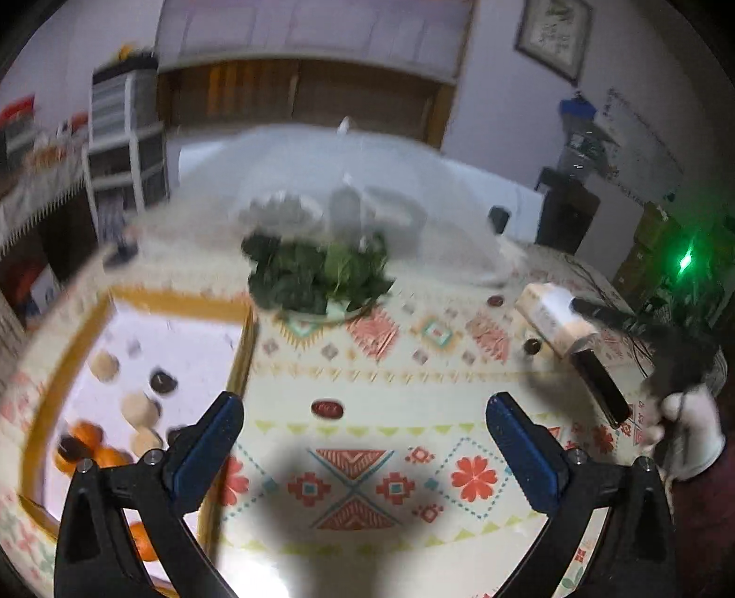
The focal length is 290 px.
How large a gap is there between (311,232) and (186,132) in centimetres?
129.8

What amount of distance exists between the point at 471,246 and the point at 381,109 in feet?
3.771

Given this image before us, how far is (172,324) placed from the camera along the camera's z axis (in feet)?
1.001

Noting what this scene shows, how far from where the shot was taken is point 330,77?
110.4cm

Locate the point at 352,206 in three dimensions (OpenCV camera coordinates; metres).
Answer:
(-0.029, -0.182, 0.545)

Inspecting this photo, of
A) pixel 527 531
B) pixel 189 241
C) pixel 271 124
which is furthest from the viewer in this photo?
pixel 271 124

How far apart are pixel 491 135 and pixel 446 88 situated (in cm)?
34.4

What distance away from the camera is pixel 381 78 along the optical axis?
112.5 centimetres

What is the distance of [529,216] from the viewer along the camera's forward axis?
3.196ft

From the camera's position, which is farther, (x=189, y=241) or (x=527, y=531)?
(x=189, y=241)

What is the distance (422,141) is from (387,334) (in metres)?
1.359

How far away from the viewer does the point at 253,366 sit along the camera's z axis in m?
0.297

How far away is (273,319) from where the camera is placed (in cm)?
35.7

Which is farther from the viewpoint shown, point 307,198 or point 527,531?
point 307,198

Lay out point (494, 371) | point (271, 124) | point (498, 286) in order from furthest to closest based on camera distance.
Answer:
point (271, 124)
point (498, 286)
point (494, 371)

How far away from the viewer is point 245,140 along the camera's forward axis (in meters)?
0.434

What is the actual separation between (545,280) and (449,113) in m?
1.043

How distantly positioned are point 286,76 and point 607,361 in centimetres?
164.9

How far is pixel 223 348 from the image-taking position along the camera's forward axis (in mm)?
300

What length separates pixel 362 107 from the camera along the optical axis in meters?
1.228

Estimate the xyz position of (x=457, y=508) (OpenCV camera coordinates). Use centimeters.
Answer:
(8.6, 19.6, 20.9)

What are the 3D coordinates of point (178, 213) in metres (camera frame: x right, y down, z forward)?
(-0.336, -0.156, 0.417)

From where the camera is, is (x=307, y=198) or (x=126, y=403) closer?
(x=126, y=403)
